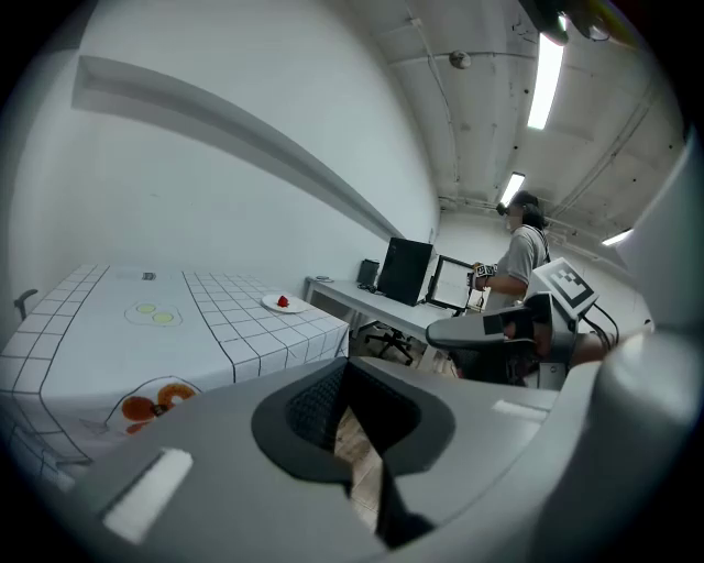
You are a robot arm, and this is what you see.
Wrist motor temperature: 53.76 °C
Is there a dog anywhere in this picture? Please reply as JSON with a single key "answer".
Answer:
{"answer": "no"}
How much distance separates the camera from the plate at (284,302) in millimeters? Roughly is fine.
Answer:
About 519 millimetres from the camera.
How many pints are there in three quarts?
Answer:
There are six pints in three quarts.
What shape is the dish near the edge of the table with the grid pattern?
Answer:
The dish is round.
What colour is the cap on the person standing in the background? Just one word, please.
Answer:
Black
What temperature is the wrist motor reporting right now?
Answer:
The wrist motor is reporting 53.76 °C.
